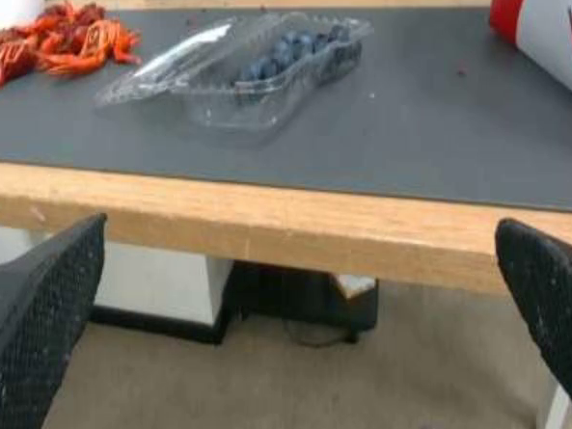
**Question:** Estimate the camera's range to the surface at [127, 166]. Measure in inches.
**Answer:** It's roughly 13.5 inches from the lens.

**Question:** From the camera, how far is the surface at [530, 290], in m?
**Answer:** 0.107 metres.

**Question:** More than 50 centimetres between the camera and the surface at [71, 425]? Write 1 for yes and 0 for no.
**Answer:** 1

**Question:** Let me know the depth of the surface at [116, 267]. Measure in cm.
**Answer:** Close to 128.5 centimetres.

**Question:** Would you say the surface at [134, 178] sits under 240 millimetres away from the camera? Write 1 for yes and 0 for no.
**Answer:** 0

